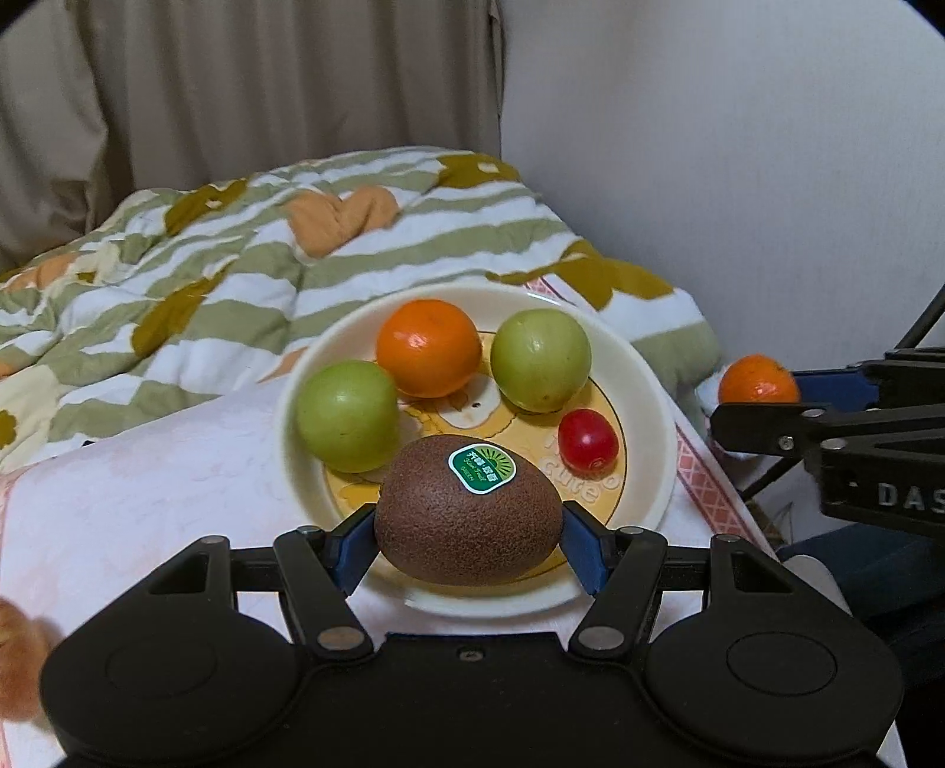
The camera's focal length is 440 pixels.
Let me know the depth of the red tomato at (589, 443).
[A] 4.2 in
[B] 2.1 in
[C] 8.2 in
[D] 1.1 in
[C]
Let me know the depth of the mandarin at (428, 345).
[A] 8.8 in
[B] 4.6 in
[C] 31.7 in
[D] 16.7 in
[A]
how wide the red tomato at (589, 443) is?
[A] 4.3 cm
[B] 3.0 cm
[B]
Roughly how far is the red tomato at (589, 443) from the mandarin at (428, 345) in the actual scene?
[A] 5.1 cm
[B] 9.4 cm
[B]
